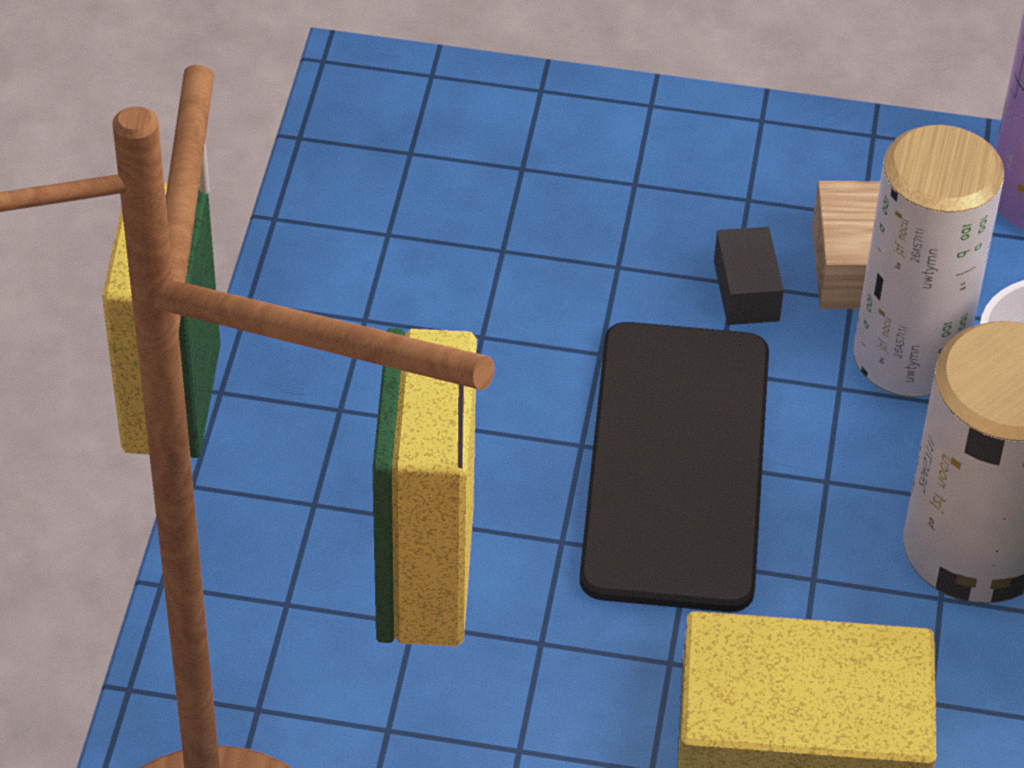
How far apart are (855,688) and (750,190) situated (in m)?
0.327

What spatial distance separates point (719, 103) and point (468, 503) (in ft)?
1.971

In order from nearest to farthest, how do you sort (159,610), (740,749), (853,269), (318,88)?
1. (740,749)
2. (159,610)
3. (853,269)
4. (318,88)

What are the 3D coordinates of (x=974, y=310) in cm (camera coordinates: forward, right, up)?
(139.1, 21.2, 3.4)

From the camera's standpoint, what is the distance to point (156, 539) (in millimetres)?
1359

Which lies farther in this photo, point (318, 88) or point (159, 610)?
point (318, 88)

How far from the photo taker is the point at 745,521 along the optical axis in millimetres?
1362

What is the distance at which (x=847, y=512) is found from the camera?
137.7 cm

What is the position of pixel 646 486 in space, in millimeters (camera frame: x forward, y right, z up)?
(1374, 61, -46)

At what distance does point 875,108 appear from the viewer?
1547mm

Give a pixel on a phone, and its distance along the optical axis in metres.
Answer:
[676,468], 1.381 metres

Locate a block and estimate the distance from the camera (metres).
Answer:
(748, 275), 1.440 metres

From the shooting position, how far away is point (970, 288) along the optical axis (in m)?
1.369

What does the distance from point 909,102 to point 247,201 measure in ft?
2.056

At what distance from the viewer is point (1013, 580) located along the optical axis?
1.331m

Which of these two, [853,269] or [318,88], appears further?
[318,88]

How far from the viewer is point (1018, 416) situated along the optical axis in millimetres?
1257

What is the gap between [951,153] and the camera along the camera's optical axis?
1.338 metres

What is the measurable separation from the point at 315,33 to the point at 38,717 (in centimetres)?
94.9
